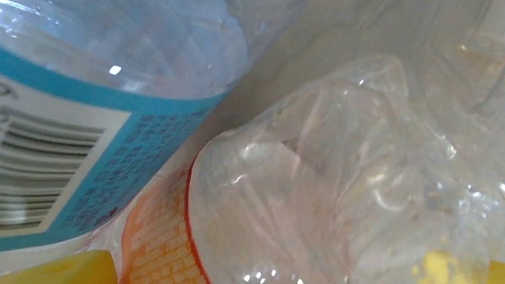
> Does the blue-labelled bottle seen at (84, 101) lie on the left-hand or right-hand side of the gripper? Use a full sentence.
Aligning the TCP with the blue-labelled bottle seen at (84, 101) requires a shift to the left.
